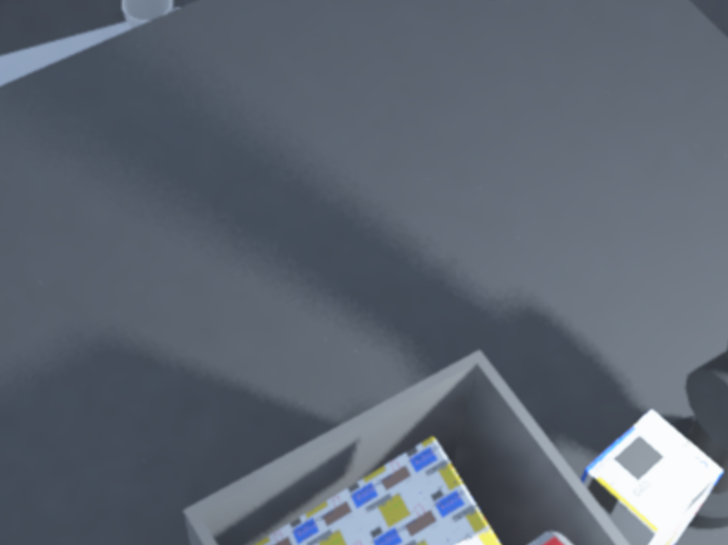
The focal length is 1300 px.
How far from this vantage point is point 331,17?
1.49m

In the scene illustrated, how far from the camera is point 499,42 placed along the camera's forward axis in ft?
4.85

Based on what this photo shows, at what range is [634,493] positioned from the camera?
0.97 meters

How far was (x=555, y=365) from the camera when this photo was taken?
1.25m

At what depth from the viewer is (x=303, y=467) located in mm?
968
